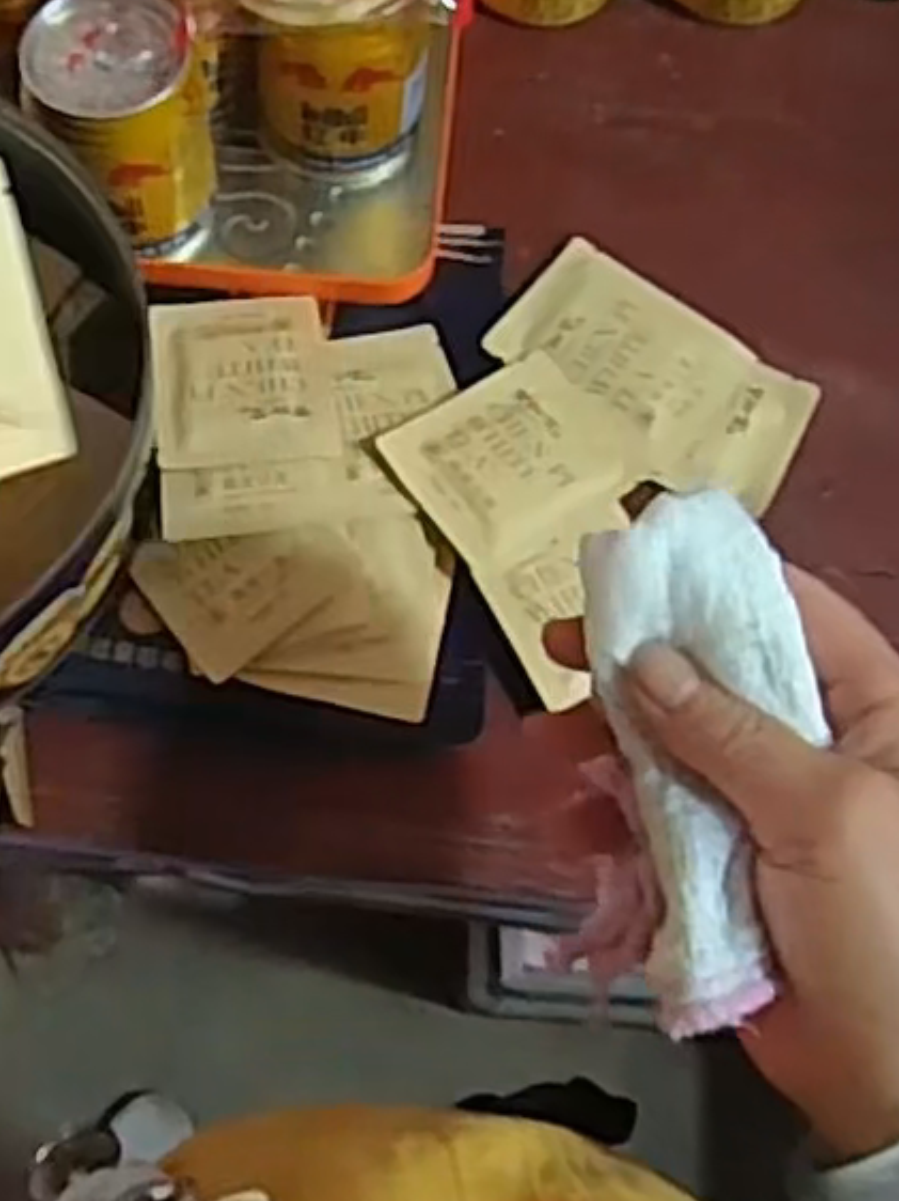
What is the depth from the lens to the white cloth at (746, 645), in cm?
30.3
